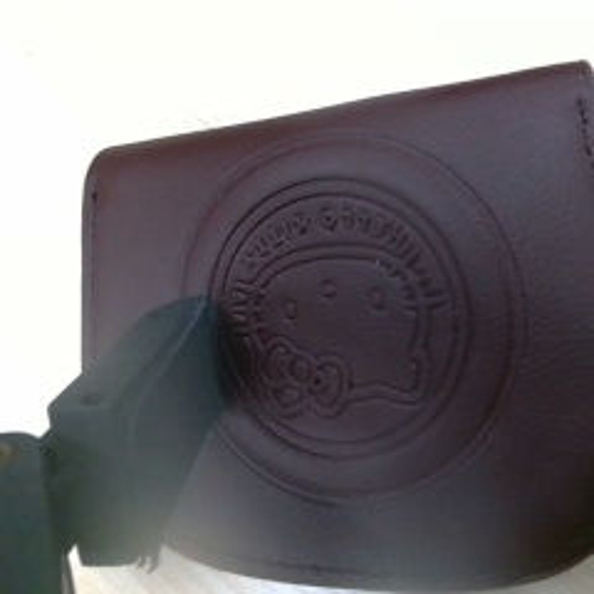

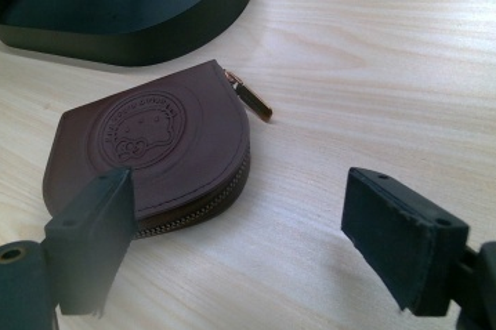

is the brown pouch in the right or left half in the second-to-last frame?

right

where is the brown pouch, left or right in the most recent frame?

left

